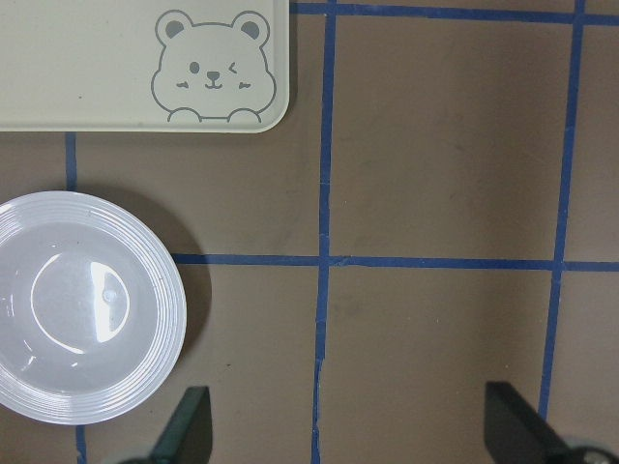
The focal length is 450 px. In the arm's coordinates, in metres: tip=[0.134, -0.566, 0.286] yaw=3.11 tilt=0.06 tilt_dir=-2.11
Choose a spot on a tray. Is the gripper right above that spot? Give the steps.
Tray: at (102, 65)
Spot straight below the gripper: (316, 272)
Error right in the image ≈ -0.195 m
Error up in the image ≈ 0.202 m
Image right, in the arm's axes = (cos(yaw), sin(yaw)) = (cos(3.11), sin(3.11)) = (-1.000, 0.032)
Image up, in the arm's axes = (-sin(yaw), cos(yaw)) = (-0.032, -1.000)
Move = error right × image right + error up × image up = -0.195 × (-1.000, 0.032) + 0.202 × (-0.032, -1.000) = (0.189, -0.208) m
Goal = tip + move = (0.134, -0.566) + (0.189, -0.208) = (0.323, -0.774) m
Distance to move = √(0.189² + (-0.208)²) = 0.281 m
Lined up (within 0.02 m)? 0.281 ≥ 0.02, so no
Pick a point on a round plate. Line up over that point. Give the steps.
Round plate: at (93, 308)
Spot straight below the gripper: (316, 272)
Error right in the image ≈ -0.221 m
Error up in the image ≈ -0.030 m
Image right, in the arm's axes = (cos(yaw), sin(yaw)) = (cos(3.11), sin(3.11)) = (-1.000, 0.032)
Image up, in the arm's axes = (-sin(yaw), cos(yaw)) = (-0.032, -1.000)
Move = error right × image right + error up × image up = -0.221 × (-1.000, 0.032) + (-0.030) × (-0.032, -1.000) = (0.222, 0.023) m
Goal = tip + move = (0.134, -0.566) + (0.222, 0.023) = (0.356, -0.543) m
Distance to move = √(0.222² + 0.023²) = 0.223 m
Lined up to begin with (within 0.02 m)? 0.223 ≥ 0.02, so no
